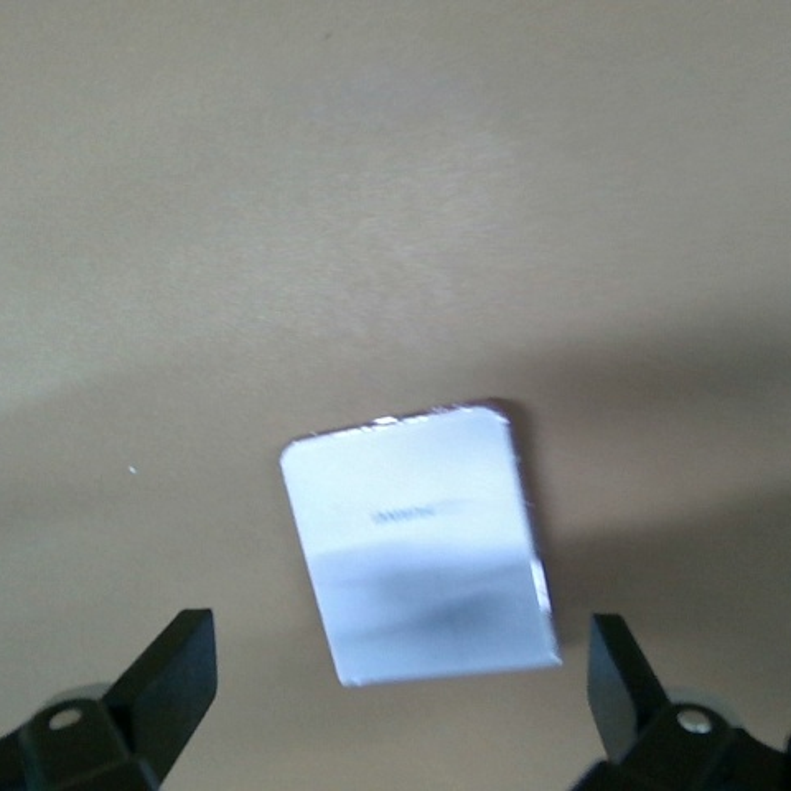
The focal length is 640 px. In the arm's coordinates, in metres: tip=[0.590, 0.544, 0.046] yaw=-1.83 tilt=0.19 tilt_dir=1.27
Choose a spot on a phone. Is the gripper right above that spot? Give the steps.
Phone: pixel (422, 544)
Where the gripper would land: (433, 581)
Offset right in the image: about -0.004 m
Offset up in the image: about 0.012 m
Image right, in the arm's axes = (cos(yaw), sin(yaw)) = (cos(-1.83), sin(-1.83)) = (-0.256, -0.967)
Image up, in the arm's axes = (-sin(yaw), cos(yaw)) = (0.967, -0.256)
Move = offset right * image right + offset up * image up = -0.004 * (-0.256, -0.967) + 0.012 * (0.967, -0.256) = (0.013, 0.001) m
New position = tip + move = (0.590, 0.544) + (0.013, 0.001) = (0.603, 0.545) m
Length of the move = sqrt(0.013^2 + 0.001^2) = 0.013 m
Lined up (within 0.02 m)? 0.013 < 0.02, so yes
